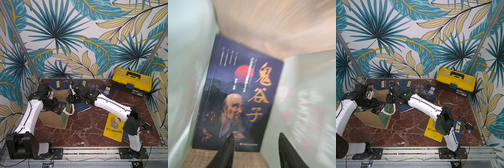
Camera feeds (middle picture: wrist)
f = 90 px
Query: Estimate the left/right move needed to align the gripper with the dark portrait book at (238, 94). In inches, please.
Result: 1.5 in to the left
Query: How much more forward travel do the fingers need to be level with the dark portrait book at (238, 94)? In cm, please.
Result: 10.4 cm
